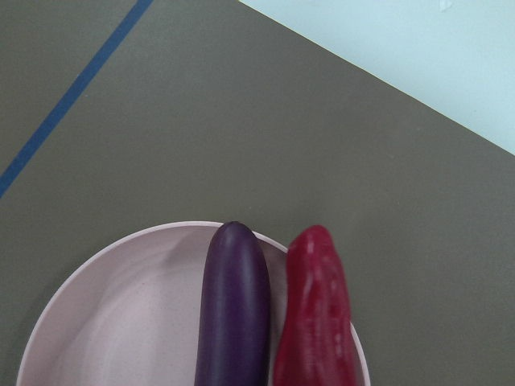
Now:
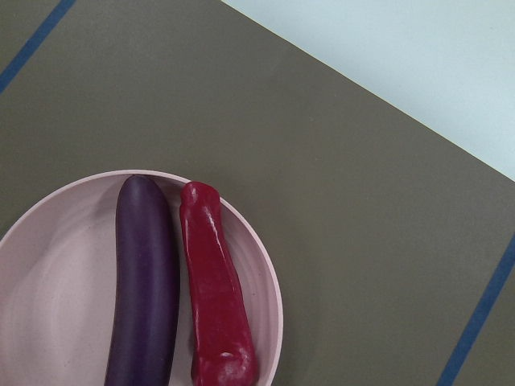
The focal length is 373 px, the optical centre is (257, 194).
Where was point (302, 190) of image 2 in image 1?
[385, 241]
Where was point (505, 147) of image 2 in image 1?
out of view
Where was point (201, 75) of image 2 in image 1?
[265, 109]
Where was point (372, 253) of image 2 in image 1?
[472, 318]
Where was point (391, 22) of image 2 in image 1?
[475, 42]
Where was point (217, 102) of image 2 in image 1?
[283, 139]
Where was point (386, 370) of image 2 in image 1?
out of view
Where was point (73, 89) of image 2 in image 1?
[126, 128]
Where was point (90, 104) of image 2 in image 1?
[144, 144]
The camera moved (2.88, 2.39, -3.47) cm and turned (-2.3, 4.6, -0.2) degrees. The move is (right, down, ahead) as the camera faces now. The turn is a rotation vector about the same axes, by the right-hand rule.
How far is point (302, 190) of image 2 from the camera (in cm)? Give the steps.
In image 1: (385, 241)
Lens distortion: small
Without the rotation = (385, 241) rotated by (2.3, -4.6, 0.2) degrees = (352, 225)
Parallax in x = 352 - 302 = 50 px
Pixels from centre = 352 - 257 = 95 px
Depth = (focal length × move right - pixels from centre × move ahead) / parallax = (373 × 2.88 - 95 × (-3.47)) / 50 = (1074.24 - (-329.65)) / 50 = 1403.89 / 50 = 28.1 cm
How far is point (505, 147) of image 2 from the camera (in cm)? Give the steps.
In image 1: out of view, so can't triangulate
Estimated depth ≈ 32.1 cm
